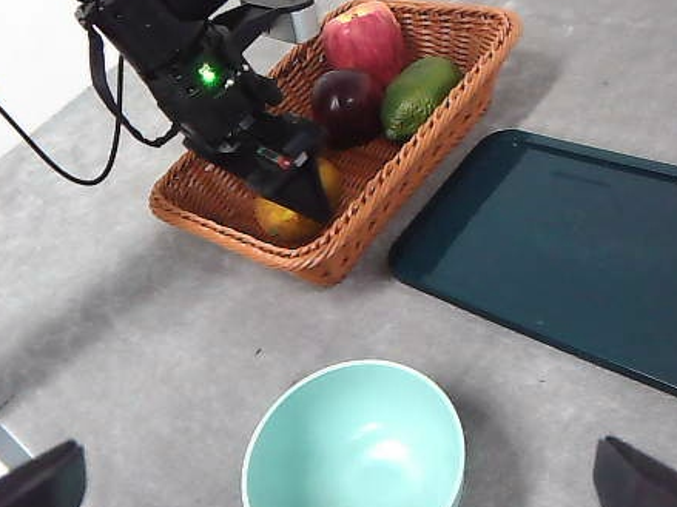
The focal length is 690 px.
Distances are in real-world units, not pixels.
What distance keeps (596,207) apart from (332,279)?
191mm

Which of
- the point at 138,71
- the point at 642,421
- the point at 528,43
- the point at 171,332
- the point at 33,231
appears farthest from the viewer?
the point at 33,231

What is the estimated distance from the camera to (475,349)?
44.3 centimetres

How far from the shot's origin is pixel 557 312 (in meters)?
0.44

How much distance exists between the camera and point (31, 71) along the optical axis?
4.737 ft

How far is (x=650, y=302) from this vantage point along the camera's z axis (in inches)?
16.60

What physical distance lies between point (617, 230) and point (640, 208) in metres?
0.02

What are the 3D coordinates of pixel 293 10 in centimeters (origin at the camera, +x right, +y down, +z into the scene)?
(-2.8, -15.1, 44.3)

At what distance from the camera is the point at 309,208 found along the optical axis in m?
0.50

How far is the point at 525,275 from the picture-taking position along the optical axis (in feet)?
1.52

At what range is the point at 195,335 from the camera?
1.728 feet

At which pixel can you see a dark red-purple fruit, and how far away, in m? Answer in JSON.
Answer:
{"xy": [347, 99], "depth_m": 0.560}

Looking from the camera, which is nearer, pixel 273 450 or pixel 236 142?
pixel 273 450

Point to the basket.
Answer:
(350, 190)

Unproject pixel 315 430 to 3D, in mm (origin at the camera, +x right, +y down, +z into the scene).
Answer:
(-14, 105, 407)

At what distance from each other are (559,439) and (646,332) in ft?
0.28

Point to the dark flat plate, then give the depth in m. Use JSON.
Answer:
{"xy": [606, 264], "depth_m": 0.450}

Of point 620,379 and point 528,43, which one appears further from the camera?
point 528,43

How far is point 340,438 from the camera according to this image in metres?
0.41

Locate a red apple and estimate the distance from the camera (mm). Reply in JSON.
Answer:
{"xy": [363, 33], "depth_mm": 590}

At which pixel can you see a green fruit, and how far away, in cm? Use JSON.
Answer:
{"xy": [418, 93], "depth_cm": 54.1}

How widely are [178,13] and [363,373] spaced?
0.23 metres
